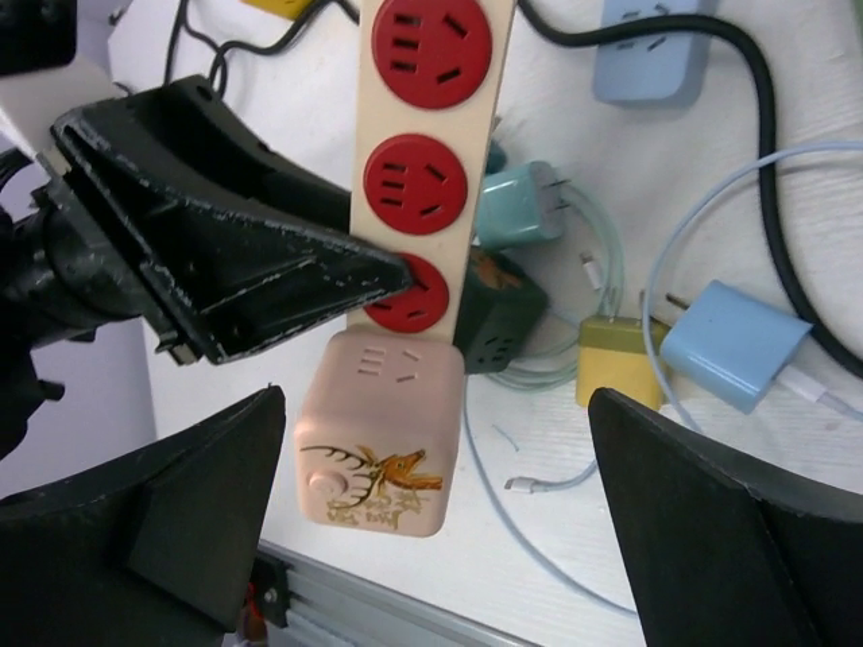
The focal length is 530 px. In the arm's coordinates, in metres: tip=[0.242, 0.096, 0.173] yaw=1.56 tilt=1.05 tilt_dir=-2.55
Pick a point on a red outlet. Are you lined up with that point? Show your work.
Red outlet: at (429, 46)
Where the gripper would land if lowered vertically: (644, 354)
Offset right in the image ≈ -0.014 m
Offset up in the image ≈ 0.103 m
Image right, in the arm's axes = (cos(yaw), sin(yaw)) = (cos(1.56), sin(1.56)) = (0.011, 1.000)
Image up, in the arm's axes = (-sin(yaw), cos(yaw)) = (-1.000, 0.011)
Move = offset right × image right + offset up × image up = -0.014 × (0.011, 1.000) + 0.103 × (-1.000, 0.011) = (-0.103, -0.013) m
Target = tip + move = (0.242, 0.096) + (-0.103, -0.013) = (0.139, 0.083) m
Length of the move = √((-0.103)² + (-0.013)²) = 0.104 m
Lined up (within 0.02 m)? 0.104 ≥ 0.02, so no
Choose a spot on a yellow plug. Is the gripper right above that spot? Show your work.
Yellow plug: at (612, 353)
Where the gripper would land if lowered vertically: (644, 354)
Offset right in the image ≈ -0.014 m
Offset up in the image ≈ 0.000 m
Image right, in the arm's axes = (cos(yaw), sin(yaw)) = (cos(1.56), sin(1.56)) = (0.011, 1.000)
Image up, in the arm's axes = (-sin(yaw), cos(yaw)) = (-1.000, 0.011)
Move = offset right × image right + offset up × image up = -0.014 × (0.011, 1.000) + 0.000 × (-1.000, 0.011) = (0.000, -0.014) m
Target = tip + move = (0.242, 0.096) + (0.000, -0.014) = (0.242, 0.082) m
Length of the move = √(0.000² + (-0.014)²) = 0.014 m
Lined up (within 0.02 m)? 0.014 < 0.02, so yes
